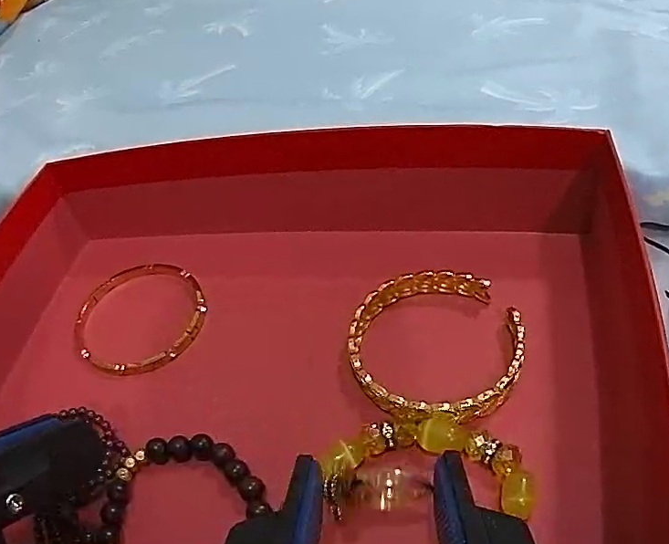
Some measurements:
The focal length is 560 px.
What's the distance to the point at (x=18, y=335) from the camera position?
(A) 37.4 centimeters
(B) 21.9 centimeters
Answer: (B) 21.9 centimeters
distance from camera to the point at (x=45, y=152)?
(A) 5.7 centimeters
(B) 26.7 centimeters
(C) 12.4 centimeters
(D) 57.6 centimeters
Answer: (B) 26.7 centimeters
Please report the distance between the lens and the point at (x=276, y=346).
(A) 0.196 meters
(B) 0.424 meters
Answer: (A) 0.196 meters
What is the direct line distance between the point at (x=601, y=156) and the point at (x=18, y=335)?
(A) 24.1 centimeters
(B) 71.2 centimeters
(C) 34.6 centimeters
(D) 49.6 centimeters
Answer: (A) 24.1 centimeters
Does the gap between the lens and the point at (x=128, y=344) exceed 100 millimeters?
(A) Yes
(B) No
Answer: (A) Yes
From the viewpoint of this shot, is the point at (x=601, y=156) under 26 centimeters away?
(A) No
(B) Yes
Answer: (B) Yes
